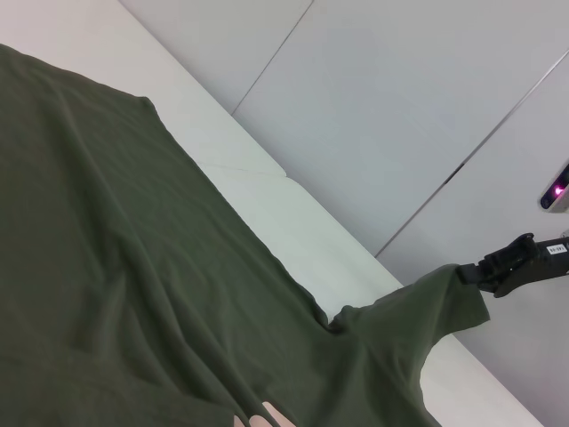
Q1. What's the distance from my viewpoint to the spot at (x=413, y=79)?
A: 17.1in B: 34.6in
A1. B

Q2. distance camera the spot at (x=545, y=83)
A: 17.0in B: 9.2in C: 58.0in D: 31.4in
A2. D

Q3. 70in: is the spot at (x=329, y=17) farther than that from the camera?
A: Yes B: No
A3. B

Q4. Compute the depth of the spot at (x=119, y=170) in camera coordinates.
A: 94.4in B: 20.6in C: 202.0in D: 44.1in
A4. B

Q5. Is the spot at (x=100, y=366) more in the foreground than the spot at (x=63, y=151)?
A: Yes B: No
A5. A

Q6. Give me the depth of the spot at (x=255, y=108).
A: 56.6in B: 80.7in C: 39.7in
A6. C

